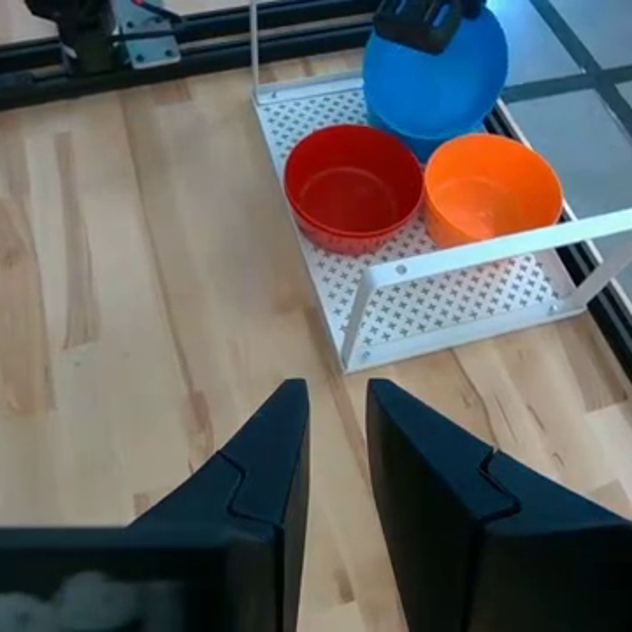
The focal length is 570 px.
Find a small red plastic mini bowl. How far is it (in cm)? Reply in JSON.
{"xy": [351, 172], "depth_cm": 53.7}
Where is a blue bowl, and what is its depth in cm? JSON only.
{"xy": [432, 93], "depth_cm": 54.9}
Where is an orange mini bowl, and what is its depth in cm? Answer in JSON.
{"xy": [492, 185], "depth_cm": 53.4}
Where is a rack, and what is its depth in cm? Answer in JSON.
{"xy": [416, 299], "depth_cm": 49.2}
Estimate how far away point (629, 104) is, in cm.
183.6
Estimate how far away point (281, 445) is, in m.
0.078
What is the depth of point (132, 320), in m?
0.474
